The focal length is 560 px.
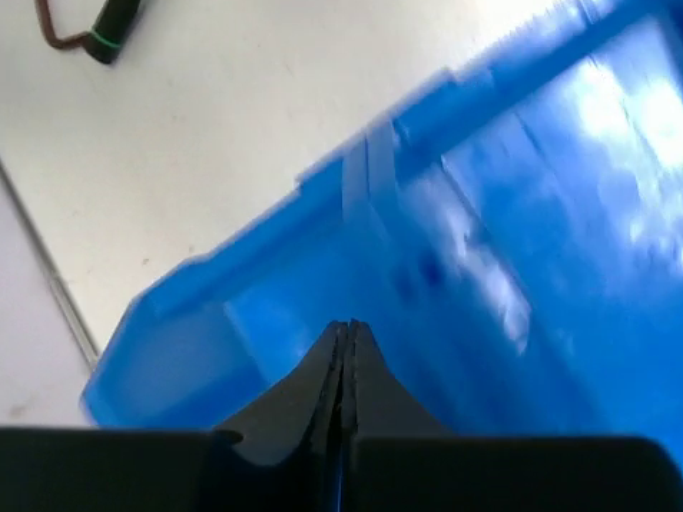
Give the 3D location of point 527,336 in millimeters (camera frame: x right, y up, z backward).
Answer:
(93, -41, -275)

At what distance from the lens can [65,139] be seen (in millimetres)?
367

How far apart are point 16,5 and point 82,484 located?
0.424 meters

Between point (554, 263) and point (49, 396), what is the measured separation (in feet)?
1.130

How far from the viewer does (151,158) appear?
1.133ft

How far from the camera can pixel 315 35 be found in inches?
11.80

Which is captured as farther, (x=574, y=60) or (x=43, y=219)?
(x=43, y=219)

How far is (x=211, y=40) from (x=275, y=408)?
0.283m

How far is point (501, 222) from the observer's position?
0.902ft

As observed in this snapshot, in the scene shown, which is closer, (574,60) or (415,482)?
(415,482)

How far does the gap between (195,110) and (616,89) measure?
0.225 metres

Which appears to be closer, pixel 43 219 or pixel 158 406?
pixel 158 406

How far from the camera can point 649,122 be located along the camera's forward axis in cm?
24.7

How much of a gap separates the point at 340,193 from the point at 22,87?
0.252 meters

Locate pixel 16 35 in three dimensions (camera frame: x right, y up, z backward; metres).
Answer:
(-0.208, 0.141, -0.372)

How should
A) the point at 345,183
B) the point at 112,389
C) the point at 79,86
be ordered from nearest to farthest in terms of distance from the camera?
1. the point at 345,183
2. the point at 112,389
3. the point at 79,86

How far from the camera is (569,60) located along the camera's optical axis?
9.67 inches

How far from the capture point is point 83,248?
1.219ft

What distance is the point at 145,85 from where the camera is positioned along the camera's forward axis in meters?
0.341

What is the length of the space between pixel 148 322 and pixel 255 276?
66mm

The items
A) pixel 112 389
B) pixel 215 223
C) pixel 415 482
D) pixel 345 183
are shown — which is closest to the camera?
pixel 415 482

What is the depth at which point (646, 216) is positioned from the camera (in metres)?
0.251

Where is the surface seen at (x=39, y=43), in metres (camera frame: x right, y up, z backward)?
(-0.190, 0.134, -0.366)
